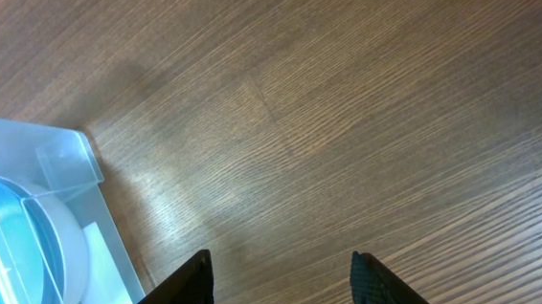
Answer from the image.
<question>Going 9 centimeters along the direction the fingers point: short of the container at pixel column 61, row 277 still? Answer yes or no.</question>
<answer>Yes.</answer>
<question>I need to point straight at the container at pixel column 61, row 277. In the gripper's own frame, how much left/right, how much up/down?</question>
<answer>22.3 centimeters to the left and 16.6 centimeters down.</answer>
